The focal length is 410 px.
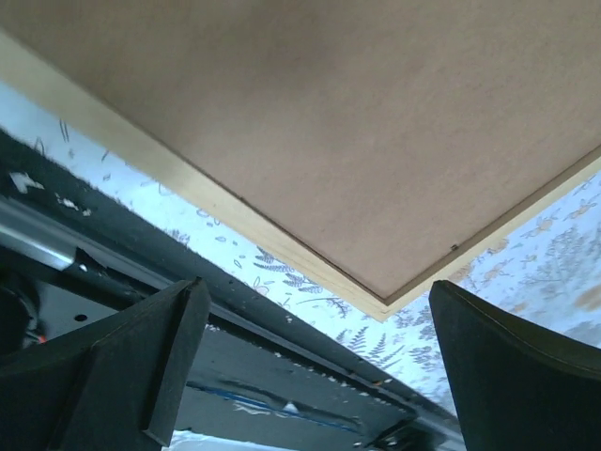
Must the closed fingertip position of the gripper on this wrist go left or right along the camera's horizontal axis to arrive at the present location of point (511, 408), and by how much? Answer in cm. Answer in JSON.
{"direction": "right", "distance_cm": 4.1}

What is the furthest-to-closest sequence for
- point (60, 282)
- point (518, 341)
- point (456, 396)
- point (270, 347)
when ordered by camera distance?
point (270, 347)
point (60, 282)
point (456, 396)
point (518, 341)

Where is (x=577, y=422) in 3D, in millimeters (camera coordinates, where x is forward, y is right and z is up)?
(63, 45, -32)

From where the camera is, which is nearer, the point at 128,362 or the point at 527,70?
the point at 128,362

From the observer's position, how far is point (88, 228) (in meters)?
0.197

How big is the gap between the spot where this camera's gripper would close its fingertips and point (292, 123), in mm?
74

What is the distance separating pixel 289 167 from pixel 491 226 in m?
0.177

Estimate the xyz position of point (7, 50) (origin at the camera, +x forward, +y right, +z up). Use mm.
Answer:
(139, -97, 58)

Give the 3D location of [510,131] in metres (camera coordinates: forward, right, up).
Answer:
(0.230, 0.123, 0.055)

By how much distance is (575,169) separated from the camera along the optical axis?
0.900 ft

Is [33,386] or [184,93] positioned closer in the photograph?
[33,386]

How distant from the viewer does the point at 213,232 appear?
219 mm

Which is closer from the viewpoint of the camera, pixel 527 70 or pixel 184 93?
pixel 184 93

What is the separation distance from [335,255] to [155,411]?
0.550 feet

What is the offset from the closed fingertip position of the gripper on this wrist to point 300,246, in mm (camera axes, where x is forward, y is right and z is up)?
(96, -5, 8)

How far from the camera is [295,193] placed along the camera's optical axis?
8.33 inches

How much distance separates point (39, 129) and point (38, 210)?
0.042 m

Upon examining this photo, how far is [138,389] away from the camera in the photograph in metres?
0.100

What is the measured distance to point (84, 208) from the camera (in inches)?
7.39

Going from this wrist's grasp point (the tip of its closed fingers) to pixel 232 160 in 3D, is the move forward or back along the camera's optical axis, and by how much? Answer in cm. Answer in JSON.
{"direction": "forward", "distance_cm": 3.6}

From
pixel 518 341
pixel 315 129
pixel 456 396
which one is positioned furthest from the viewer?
pixel 315 129

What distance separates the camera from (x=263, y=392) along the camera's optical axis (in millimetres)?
361

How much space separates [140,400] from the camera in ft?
0.330

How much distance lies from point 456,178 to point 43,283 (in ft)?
0.773

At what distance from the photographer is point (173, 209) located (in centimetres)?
20.2

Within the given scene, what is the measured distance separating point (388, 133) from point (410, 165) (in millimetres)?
30

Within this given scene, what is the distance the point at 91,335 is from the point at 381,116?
6.12 inches
